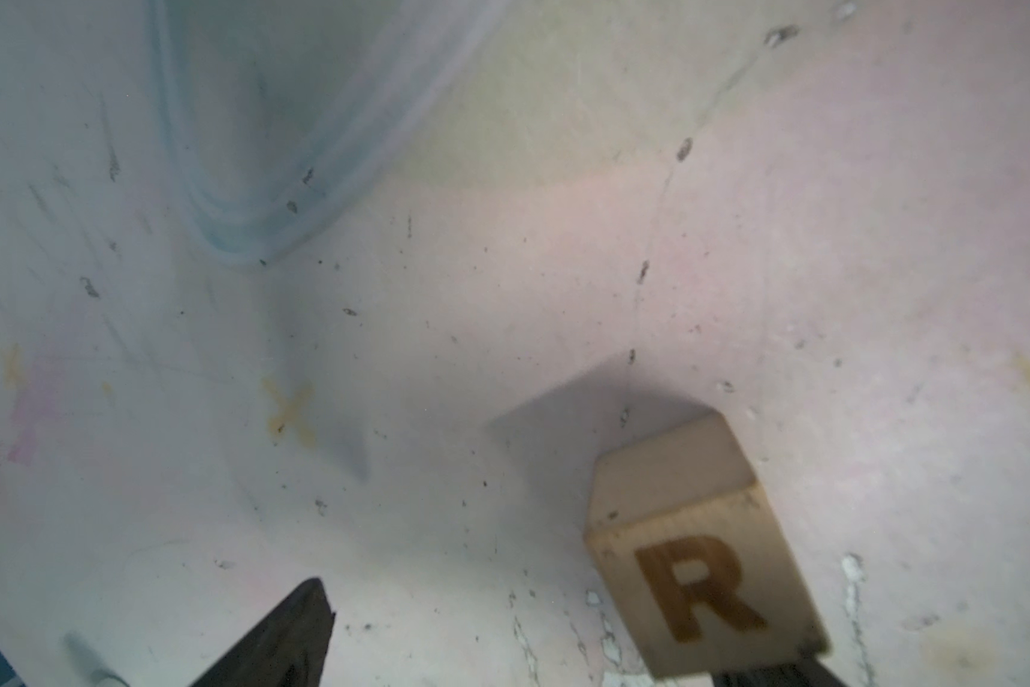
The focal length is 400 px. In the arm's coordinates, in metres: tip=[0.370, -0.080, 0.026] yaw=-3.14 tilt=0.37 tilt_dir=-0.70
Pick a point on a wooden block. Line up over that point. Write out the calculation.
Wooden block: at (686, 543)
Spot straight below the gripper: (526, 542)
Offset right in the image ≈ 0.035 m
Offset up in the image ≈ 0.027 m
Image right, in the arm's axes = (cos(yaw), sin(yaw)) = (cos(-3.14), sin(-3.14)) = (-1.000, -0.002)
Image up, in the arm's axes = (-sin(yaw), cos(yaw)) = (0.002, -1.000)
Move = offset right × image right + offset up × image up = 0.035 × (-1.000, -0.002) + 0.027 × (0.002, -1.000) = (-0.035, -0.027) m
New position = tip + move = (0.370, -0.080) + (-0.035, -0.027) = (0.335, -0.107) m
Distance to move = √((-0.035)² + (-0.027)²) = 0.044 m
Lined up to begin with (within 0.02 m)? 0.044 ≥ 0.02, so no
